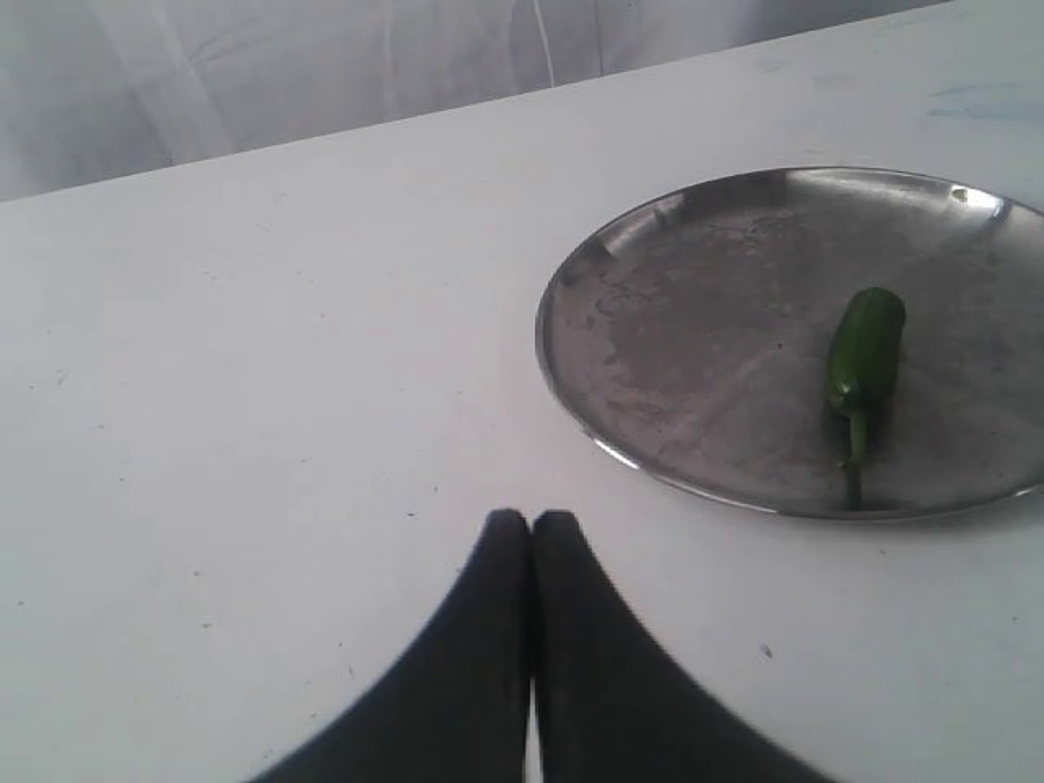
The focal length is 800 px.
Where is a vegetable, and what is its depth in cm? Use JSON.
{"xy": [863, 358], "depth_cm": 31.7}
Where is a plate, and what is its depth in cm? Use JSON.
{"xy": [685, 358], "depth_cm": 37.1}
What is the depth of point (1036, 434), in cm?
30.4
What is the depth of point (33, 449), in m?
0.40
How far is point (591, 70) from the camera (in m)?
0.75
